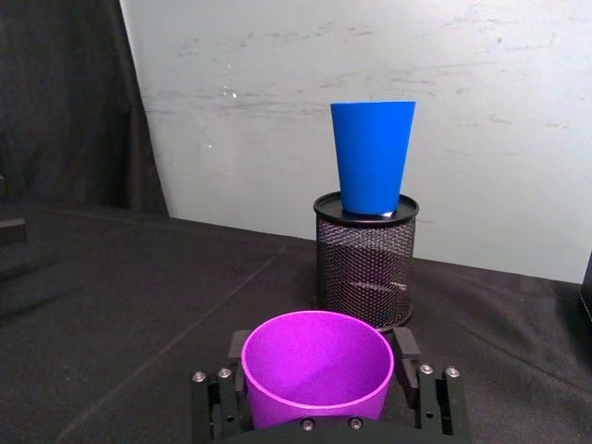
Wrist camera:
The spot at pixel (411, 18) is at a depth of 578 millimeters.
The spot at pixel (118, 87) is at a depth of 845 millimeters.
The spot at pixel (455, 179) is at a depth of 622 millimeters.
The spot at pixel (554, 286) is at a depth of 354 millimeters.
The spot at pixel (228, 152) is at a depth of 843 millimeters.
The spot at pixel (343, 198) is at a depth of 291 millimeters.
